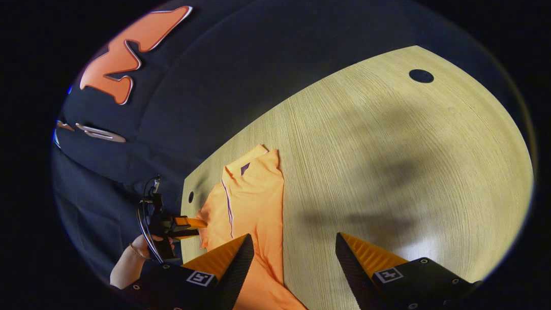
Q: The spot at (186, 163) — depth? Say it as you would aloud.
A: Twenty-five inches.
Q: The spot at (271, 57) — depth? Say it as you would aloud.
A: Eleven inches.
Q: The spot at (317, 271) — depth? Say it as you would aloud.
A: Seven inches.
Q: The spot at (298, 254) — depth? Say it as you would aloud.
A: Eight inches.
Q: The spot at (290, 291) — depth? Say it as you would aloud.
A: Seven inches.
Q: The spot at (347, 265) — depth? Say it as you would aloud.
A: Three inches.
Q: What is the distance between the camera and the spot at (387, 138)? Say it as you would aloud.
A: Eight inches.
